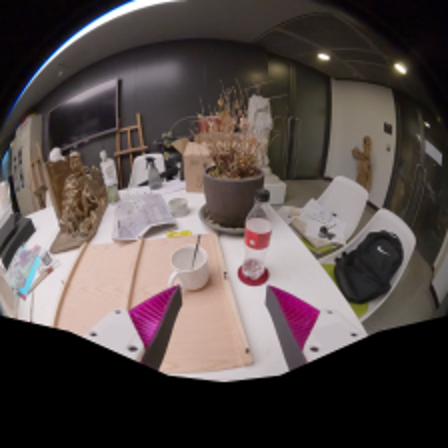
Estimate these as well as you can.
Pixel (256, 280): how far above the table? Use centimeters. 0.0cm
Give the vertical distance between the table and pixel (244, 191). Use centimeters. 16.5cm
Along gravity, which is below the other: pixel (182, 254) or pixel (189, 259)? pixel (189, 259)
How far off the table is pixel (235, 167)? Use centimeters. 23.1cm
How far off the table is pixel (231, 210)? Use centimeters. 9.5cm
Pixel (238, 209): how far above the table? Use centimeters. 10.1cm
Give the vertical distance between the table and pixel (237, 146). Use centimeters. 29.2cm
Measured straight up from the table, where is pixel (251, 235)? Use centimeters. 15.8cm
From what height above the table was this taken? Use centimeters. 38.9cm
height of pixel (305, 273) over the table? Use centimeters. 0.0cm
